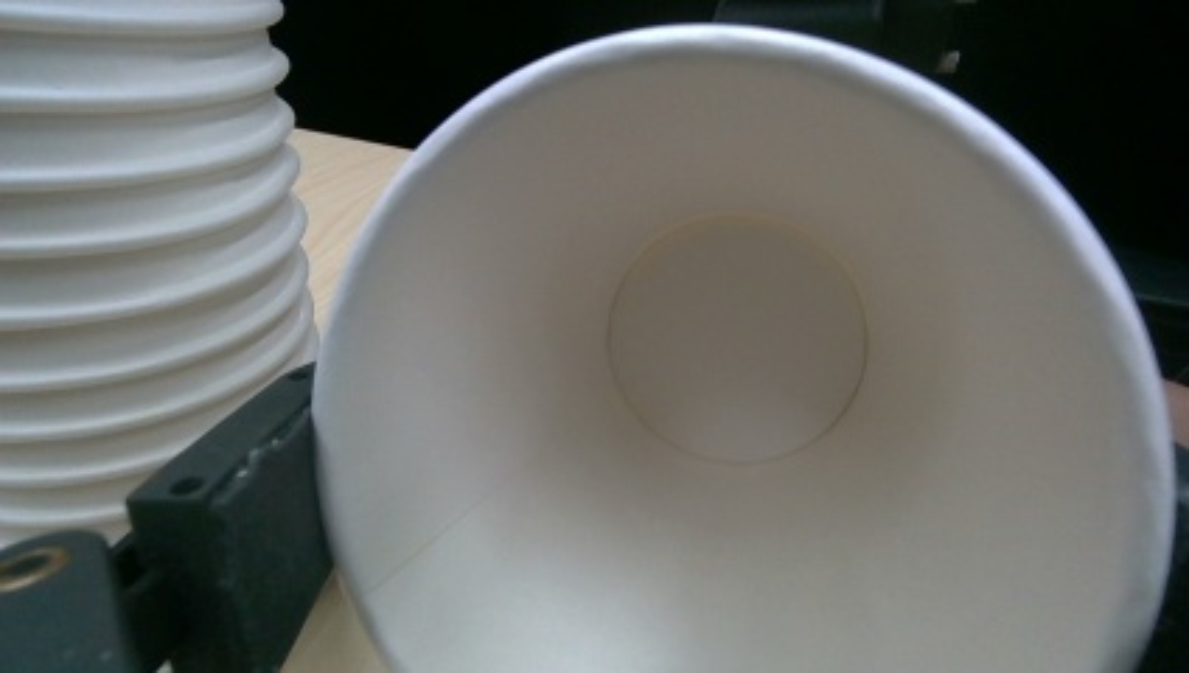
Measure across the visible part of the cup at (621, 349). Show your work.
Physical size ≈ 8.7 cm
Opposite edges: (323, 349), (1148, 349)
Apparent size = 1148 - 323 = 825 px
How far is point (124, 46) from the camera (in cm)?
9.8
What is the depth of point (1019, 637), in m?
0.07
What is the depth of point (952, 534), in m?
0.08
